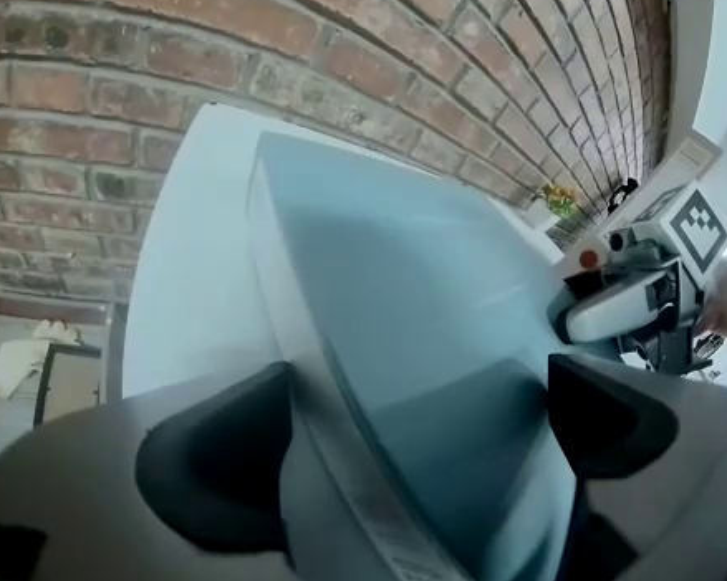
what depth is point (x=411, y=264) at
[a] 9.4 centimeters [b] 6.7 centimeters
a
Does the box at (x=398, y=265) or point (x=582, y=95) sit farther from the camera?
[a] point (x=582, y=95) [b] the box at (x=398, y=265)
a
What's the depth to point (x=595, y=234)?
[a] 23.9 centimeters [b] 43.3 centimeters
a
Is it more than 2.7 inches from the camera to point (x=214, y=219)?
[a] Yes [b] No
a
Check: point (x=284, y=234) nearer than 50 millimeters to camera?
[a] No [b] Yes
a
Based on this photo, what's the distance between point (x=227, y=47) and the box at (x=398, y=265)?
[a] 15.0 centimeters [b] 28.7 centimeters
b
